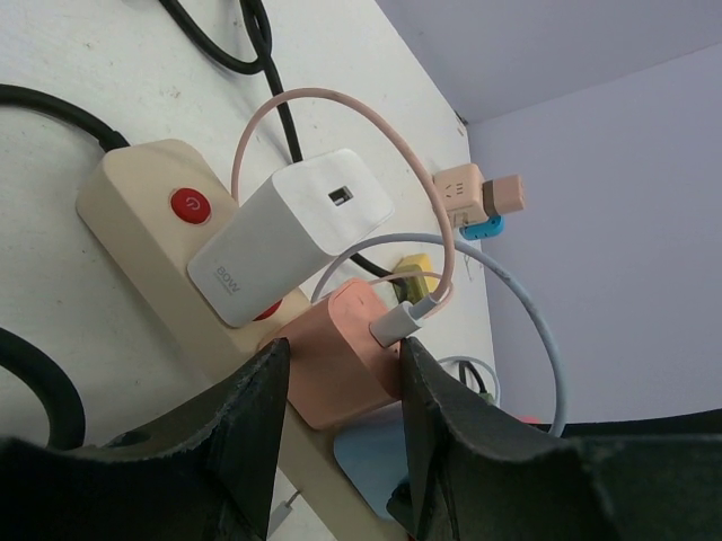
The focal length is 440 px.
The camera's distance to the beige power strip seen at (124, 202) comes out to 15.4 cm.
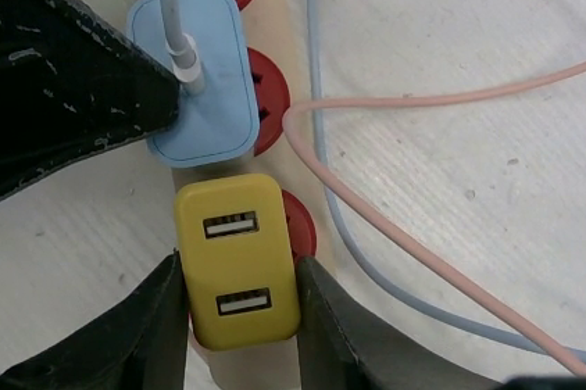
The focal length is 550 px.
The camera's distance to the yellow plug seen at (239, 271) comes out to 12.4 cm.
